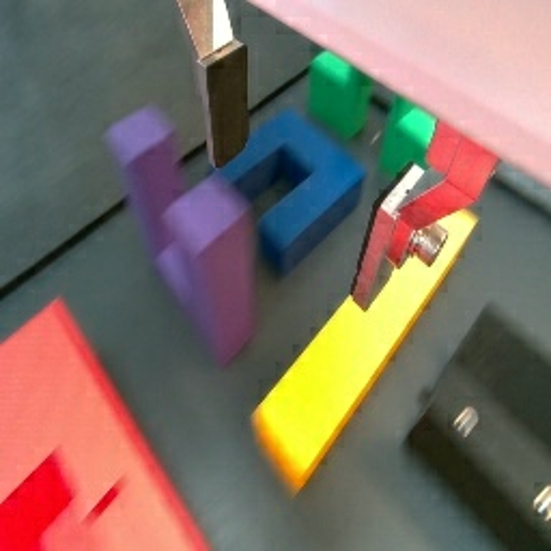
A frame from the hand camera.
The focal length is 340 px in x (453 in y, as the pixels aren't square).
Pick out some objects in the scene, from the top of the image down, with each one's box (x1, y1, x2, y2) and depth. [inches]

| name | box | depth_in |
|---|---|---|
| green block | [308, 52, 372, 138] | 13.5 |
| green block | [379, 97, 437, 176] | 11.9 |
| purple U-shaped block | [105, 105, 256, 364] | 6.5 |
| blue U-shaped block | [220, 110, 366, 273] | 11.4 |
| yellow rectangular block | [252, 211, 478, 493] | 7.5 |
| red plastic block | [0, 301, 209, 551] | 6.2 |

